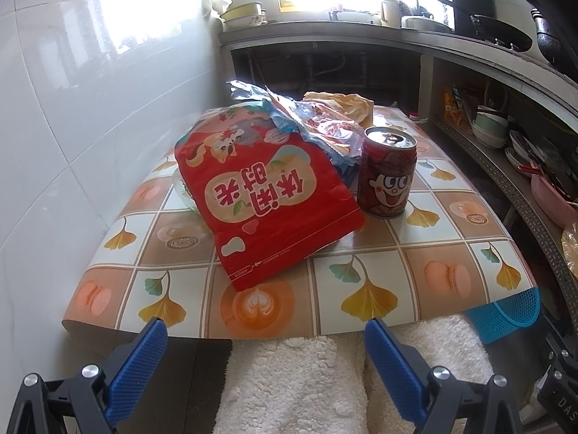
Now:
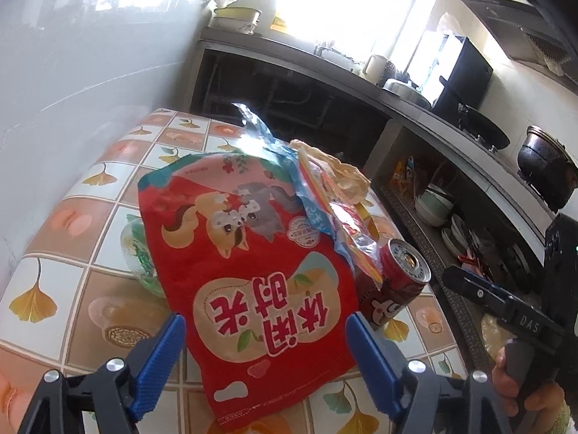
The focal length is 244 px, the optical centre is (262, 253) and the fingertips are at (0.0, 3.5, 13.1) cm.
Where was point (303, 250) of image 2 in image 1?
[276, 146]
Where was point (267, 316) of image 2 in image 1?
[253, 189]
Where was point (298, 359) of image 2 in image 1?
[284, 219]
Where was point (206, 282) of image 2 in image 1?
[211, 178]
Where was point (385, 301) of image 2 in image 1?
[377, 177]
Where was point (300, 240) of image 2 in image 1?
[273, 141]
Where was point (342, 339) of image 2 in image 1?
[323, 204]
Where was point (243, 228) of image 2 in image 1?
[233, 145]
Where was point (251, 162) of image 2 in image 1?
[238, 110]
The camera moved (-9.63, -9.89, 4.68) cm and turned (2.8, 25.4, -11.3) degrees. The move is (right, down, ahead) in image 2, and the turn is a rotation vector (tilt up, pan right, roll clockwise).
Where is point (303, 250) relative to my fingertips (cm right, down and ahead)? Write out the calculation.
In image 1: (276, 146)
Lens distortion: small
Without the rotation = (276, 146) rotated by (-2.8, -25.4, 11.3) degrees = (186, 148)
Disparity in x = 186 - 303 = -117 px
Pixels from centre = 186 - 262 = -76 px
Depth = (focal length · move right - pixels from centre · move ahead) / disparity = (244 · (-9.63) - (-76) · 4.68) / (-117) = (-2349.72 - (-355.68)) / (-117) = -1994.04 / (-117) = 17.0 cm
Right of the camera = (x - centre x) · depth / focal length = (303 - 262) · 17.0 / 244 = 2.9 cm
Down from the camera = (y - centre y) · depth / focal length = (250 - 253) · 17.0 / 244 = -0.2 cm
From the fingertips = (right, down, depth) - fingertips = (2.9, -0.2, 17.0) - (0.0, 3.5, 13.1) = (2.9, -3.7, 3.9) cm
Between the fingers? no
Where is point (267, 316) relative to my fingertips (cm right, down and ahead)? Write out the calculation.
In image 1: (253, 189)
Lens distortion: small
Without the rotation = (253, 189) rotated by (-2.8, -25.4, 11.3) degrees = (150, 183)
Disparity in y = 183 - 316 = -133 px
Pixels from centre = 183 - 253 = -70 px
Depth = (focal length · move down - pixels from centre · move ahead) / disparity = (244 · (-9.89) - (-70) · 4.68) / (-133) = (-2413.16 - (-327.6)) / (-133) = -2085.56 / (-133) = 15.7 cm
Right of the camera = (x - centre x) · depth / focal length = (267 - 262) · 15.7 / 244 = 0.3 cm
Down from the camera = (y - centre y) · depth / focal length = (316 - 253) · 15.7 / 244 = 4.1 cm
From the fingertips = (right, down, depth) - fingertips = (0.3, 4.1, 15.7) - (0.0, 3.5, 13.1) = (0.3, 0.6, 2.6) cm
Between the fingers? no
